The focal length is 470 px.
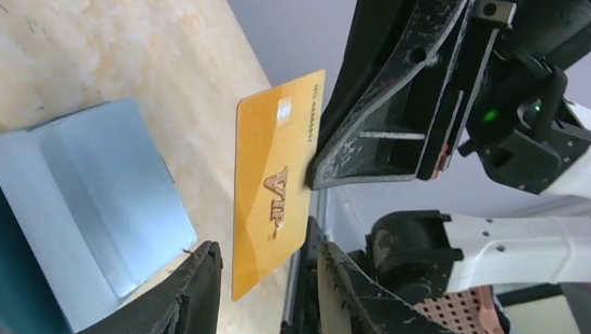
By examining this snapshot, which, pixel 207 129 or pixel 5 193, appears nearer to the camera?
pixel 5 193

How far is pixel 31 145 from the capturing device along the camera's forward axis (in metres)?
0.203

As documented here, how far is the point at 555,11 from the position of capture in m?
0.281

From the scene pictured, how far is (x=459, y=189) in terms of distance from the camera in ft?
2.560

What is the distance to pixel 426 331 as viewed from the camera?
0.078 metres

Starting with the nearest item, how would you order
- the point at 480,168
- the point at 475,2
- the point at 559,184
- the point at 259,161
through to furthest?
the point at 259,161 < the point at 475,2 < the point at 559,184 < the point at 480,168

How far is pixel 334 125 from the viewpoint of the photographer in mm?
212

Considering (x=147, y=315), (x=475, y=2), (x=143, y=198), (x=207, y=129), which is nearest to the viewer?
(x=147, y=315)

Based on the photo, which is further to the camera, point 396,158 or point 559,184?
point 559,184

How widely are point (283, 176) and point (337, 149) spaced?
32mm

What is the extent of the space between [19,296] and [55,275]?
21 millimetres

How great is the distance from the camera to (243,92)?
0.540 meters

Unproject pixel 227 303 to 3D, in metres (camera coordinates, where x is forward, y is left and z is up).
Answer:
(0.349, 0.053, -0.104)

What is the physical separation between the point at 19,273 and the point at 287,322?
0.297m

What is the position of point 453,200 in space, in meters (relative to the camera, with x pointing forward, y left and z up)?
(0.792, -0.262, -0.058)

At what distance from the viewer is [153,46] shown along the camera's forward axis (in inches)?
14.84

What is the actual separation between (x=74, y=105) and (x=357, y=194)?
60.6cm

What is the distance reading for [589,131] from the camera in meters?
0.347

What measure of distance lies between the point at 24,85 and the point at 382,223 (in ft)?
1.147

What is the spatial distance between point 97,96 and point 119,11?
9.2 centimetres

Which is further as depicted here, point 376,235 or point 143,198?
point 376,235

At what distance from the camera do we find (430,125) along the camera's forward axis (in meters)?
0.244

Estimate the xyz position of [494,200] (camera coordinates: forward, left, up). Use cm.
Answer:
(77.5, -32.3, -5.6)
